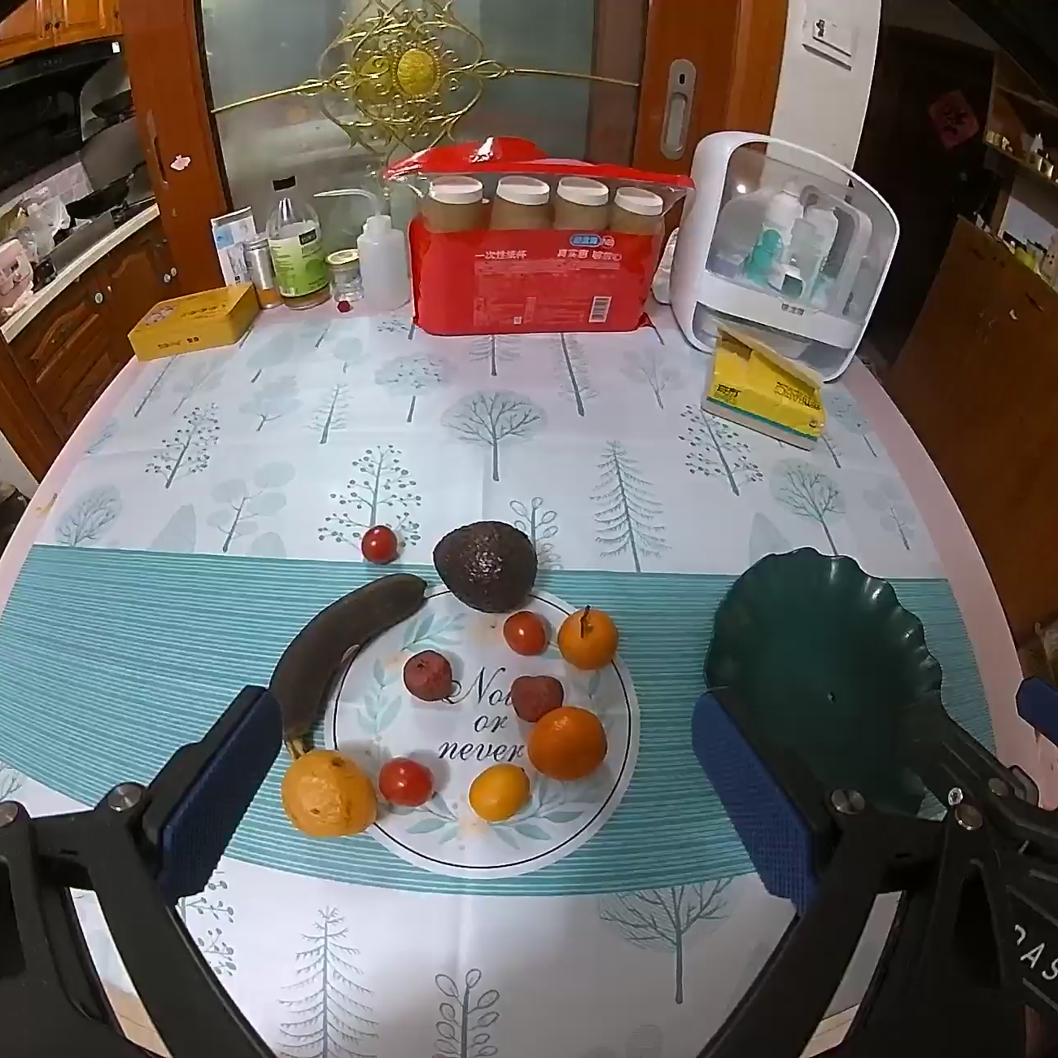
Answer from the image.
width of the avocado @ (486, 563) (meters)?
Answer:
0.066 m
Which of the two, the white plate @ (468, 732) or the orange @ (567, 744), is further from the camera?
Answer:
the white plate
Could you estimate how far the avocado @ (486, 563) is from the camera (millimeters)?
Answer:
312 mm
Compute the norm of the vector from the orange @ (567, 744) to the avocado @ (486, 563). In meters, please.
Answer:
0.121 m
